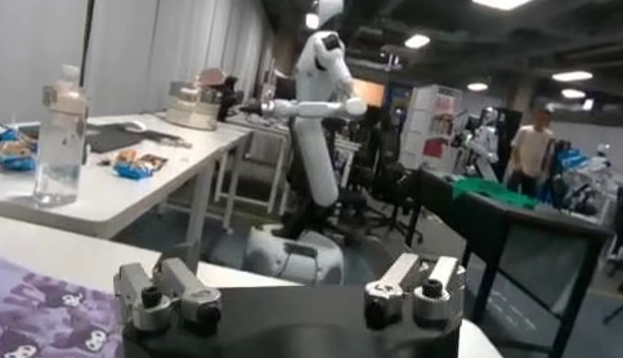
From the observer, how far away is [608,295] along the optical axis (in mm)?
3766

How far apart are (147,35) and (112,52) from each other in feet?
2.331

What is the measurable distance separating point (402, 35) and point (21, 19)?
20.506 ft

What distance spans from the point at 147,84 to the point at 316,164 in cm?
270.7

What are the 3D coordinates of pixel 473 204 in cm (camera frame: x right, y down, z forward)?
(87.8, 13.7, 236.2)

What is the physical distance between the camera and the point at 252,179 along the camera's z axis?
4852 mm

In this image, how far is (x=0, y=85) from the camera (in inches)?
88.08

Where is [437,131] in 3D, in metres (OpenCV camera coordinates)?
(1.573, -0.590, 5.449)

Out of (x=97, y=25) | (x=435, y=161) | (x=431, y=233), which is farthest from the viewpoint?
(x=435, y=161)

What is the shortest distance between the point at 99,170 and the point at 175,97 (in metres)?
1.390

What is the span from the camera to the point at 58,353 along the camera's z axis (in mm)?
368

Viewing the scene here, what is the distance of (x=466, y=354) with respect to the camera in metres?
0.555

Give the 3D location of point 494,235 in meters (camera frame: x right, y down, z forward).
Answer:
(0.909, 0.279, 2.153)

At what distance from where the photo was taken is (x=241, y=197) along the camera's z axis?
4.062m

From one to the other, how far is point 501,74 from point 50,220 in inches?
296.21

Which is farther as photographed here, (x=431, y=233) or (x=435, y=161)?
(x=435, y=161)

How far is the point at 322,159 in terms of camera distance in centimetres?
233.4

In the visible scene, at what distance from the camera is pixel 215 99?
240.3 centimetres

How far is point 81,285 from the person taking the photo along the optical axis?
485mm

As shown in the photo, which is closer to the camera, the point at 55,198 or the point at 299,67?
the point at 55,198

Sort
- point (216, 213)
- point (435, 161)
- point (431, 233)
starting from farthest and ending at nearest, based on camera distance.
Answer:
point (435, 161)
point (431, 233)
point (216, 213)

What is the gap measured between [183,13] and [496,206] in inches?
163.85

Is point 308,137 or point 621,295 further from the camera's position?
point 621,295
